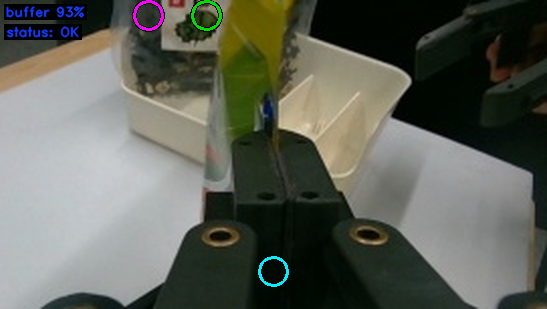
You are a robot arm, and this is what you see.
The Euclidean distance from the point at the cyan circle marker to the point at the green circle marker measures 31.3 centimetres.
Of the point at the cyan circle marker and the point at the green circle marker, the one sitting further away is the point at the green circle marker.
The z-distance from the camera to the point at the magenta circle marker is 35.1 centimetres.
